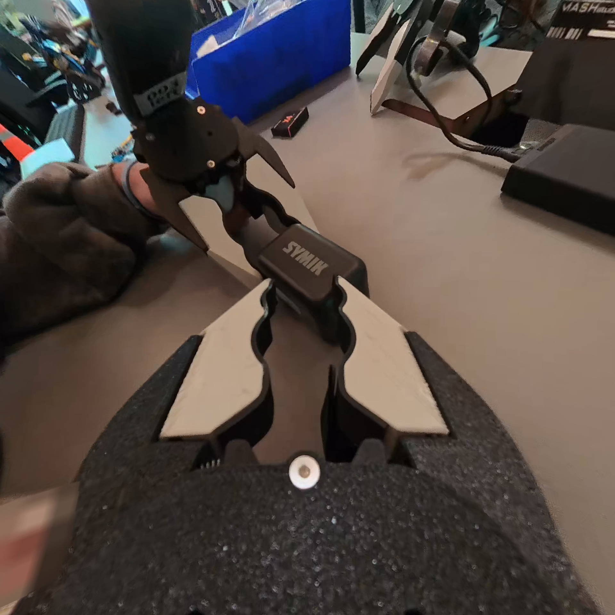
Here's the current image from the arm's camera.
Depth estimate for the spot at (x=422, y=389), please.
7.3 cm
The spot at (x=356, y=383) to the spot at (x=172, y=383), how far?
5.3 cm
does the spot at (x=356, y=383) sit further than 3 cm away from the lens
Yes
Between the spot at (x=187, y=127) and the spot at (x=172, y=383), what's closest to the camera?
The spot at (x=172, y=383)
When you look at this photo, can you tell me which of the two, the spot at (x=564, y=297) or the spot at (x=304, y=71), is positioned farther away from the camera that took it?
The spot at (x=304, y=71)
